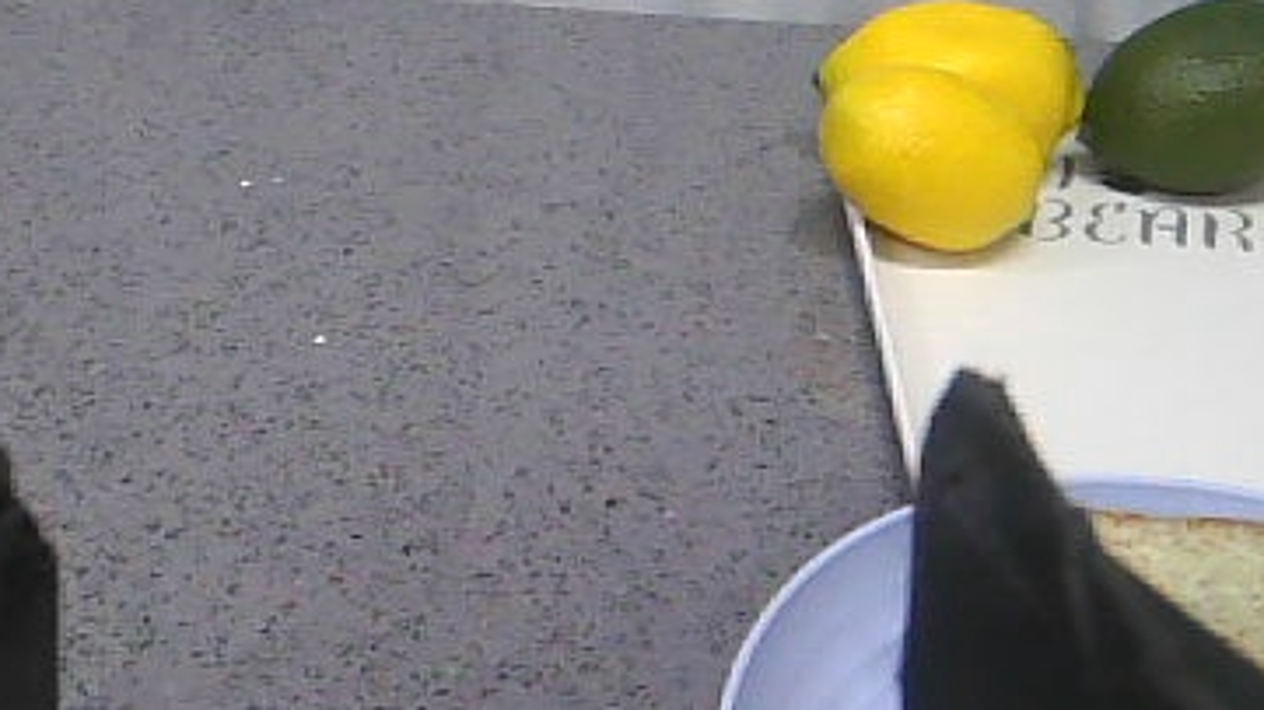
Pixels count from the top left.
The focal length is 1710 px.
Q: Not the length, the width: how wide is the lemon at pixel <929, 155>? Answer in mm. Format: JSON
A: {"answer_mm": 69}
